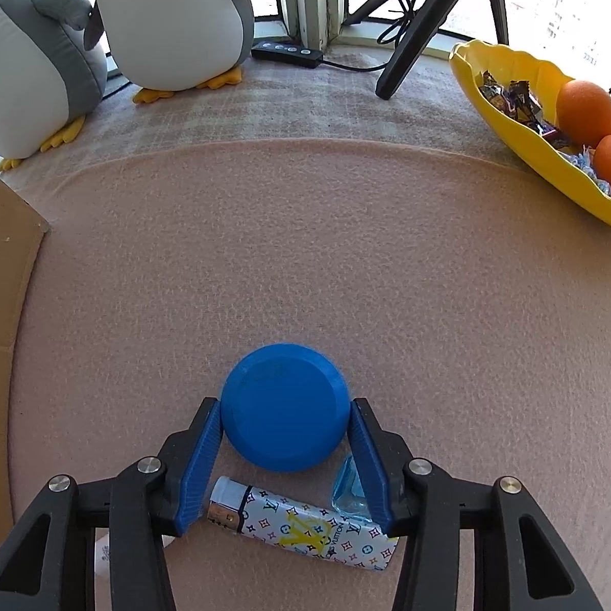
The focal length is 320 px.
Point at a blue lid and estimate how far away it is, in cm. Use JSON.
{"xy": [283, 401], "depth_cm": 11.2}
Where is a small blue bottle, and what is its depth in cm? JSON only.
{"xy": [348, 500], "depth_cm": 11.1}
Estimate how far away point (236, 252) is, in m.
0.159
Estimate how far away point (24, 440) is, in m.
0.139
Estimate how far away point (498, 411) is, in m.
0.124
